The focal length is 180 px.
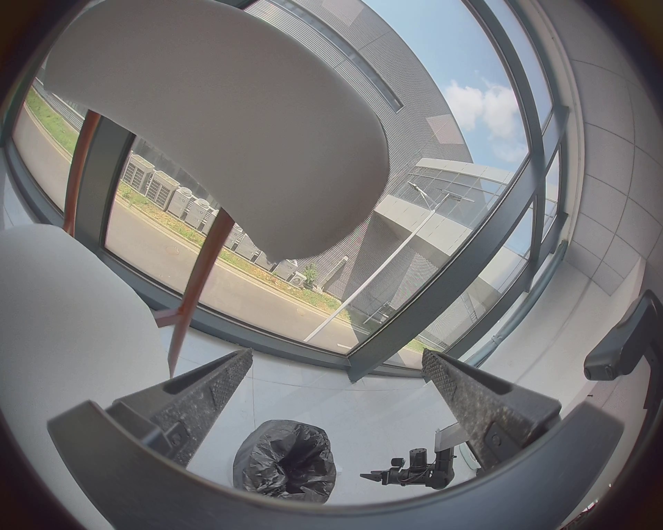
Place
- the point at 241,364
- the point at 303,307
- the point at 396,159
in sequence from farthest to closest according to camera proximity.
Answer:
1. the point at 303,307
2. the point at 396,159
3. the point at 241,364

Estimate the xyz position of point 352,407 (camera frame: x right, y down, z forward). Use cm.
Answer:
(11.6, 79.8, 84.1)

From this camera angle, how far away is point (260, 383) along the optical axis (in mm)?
625

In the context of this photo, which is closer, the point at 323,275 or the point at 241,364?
the point at 241,364

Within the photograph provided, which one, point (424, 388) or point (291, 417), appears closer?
point (291, 417)

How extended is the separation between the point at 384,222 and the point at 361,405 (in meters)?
1.033

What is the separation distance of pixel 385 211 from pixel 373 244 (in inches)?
5.96

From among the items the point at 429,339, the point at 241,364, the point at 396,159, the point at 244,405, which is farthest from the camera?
the point at 429,339

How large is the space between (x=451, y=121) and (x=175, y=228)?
1207mm

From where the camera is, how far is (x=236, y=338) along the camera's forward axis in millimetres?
674

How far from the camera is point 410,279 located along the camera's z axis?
0.949 m

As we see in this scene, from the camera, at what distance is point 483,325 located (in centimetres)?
165.7

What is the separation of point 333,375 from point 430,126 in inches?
53.92

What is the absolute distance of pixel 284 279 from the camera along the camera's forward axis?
2.317ft

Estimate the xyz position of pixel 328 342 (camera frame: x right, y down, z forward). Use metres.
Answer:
(-0.018, 0.450, 0.999)

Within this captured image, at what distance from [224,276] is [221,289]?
0.208 ft

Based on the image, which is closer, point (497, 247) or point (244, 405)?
point (244, 405)

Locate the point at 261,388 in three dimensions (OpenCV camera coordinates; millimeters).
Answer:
(-281, 500, 612)

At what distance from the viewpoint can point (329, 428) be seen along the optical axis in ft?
2.103

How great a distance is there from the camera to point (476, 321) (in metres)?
1.732

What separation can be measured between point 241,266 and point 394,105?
84.3 cm

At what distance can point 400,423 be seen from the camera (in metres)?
0.954

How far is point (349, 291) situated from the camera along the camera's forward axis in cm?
85.2
